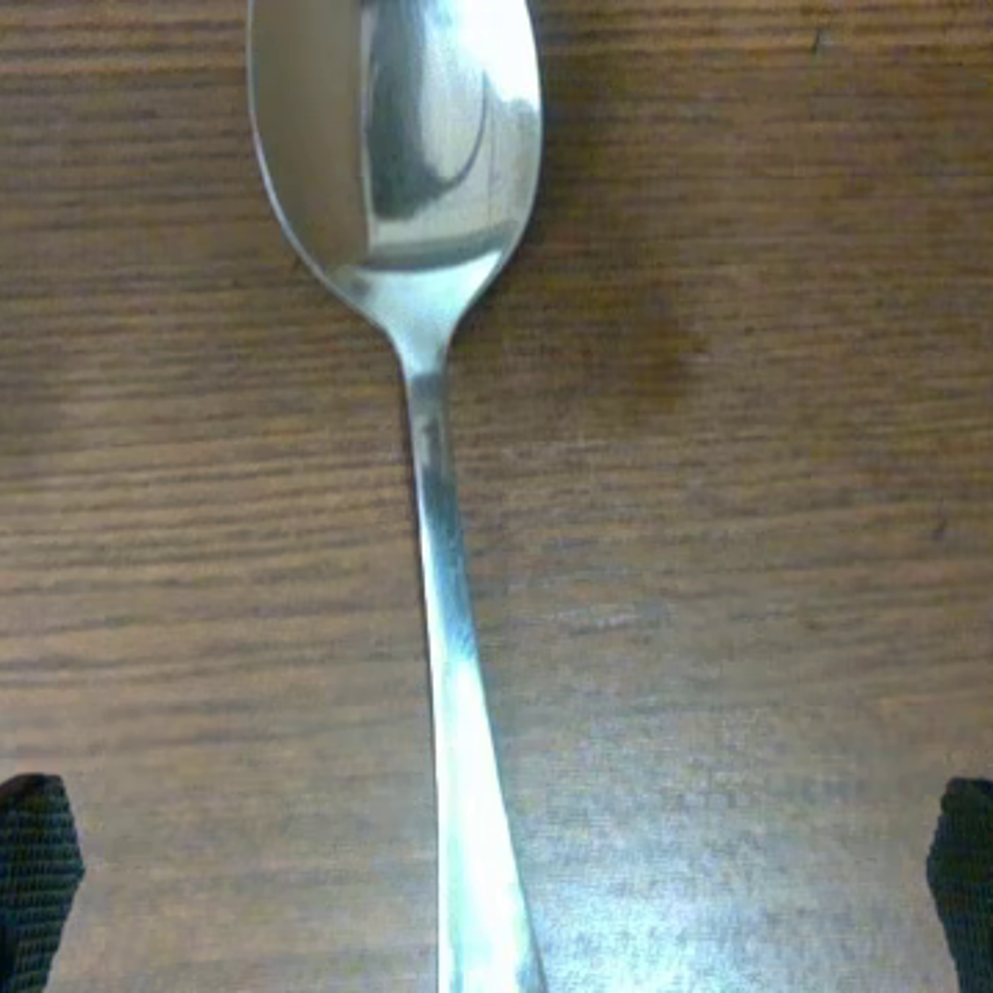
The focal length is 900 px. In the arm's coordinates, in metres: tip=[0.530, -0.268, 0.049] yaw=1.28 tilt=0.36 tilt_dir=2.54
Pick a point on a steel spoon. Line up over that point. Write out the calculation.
Steel spoon: pixel (395, 81)
Spot straight below the gripper: (458, 683)
Error right in the image ~ -0.010 m
Error up in the image ~ 0.090 m
Image right, in the arm's axes = (cos(yaw), sin(yaw)) = (cos(1.28), sin(1.28)) = (0.287, 0.958)
Image up, in the arm's axes = (-sin(yaw), cos(yaw)) = (-0.958, 0.287)
Move = error right * image right + error up * image up = -0.010 * (0.287, 0.958) + 0.090 * (-0.958, 0.287) = (-0.089, 0.016) m
Goal = tip + move = (0.530, -0.268) + (-0.089, 0.016) = (0.441, -0.252) m
Distance to move = sqrt((-0.089)**2 + 0.016**2) = 0.090 m
Lined up already (within 0.02 m)? 0.090 >= 0.02, so no
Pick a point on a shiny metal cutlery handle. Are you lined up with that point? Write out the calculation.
Shiny metal cutlery handle: pixel (486, 947)
Spot straight below the gripper: (458, 683)
Error right in the image ~ 0.005 m
Error up in the image ~ -0.047 m
Image right, in the arm's axes = (cos(yaw), sin(yaw)) = (cos(1.28), sin(1.28)) = (0.287, 0.958)
Image up, in the arm's axes = (-sin(yaw), cos(yaw)) = (-0.958, 0.287)
Move = error right * image right + error up * image up = 0.005 * (0.287, 0.958) + (-0.047) * (-0.958, 0.287) = (0.046, -0.009) m
Goal = tip + move = (0.530, -0.268) + (0.046, -0.009) = (0.576, -0.277) m
Distance to move = sqrt(0.046**2 + (-0.009)**2) = 0.047 m
Lined up (within 0.02 m)? 0.047 >= 0.02, so no
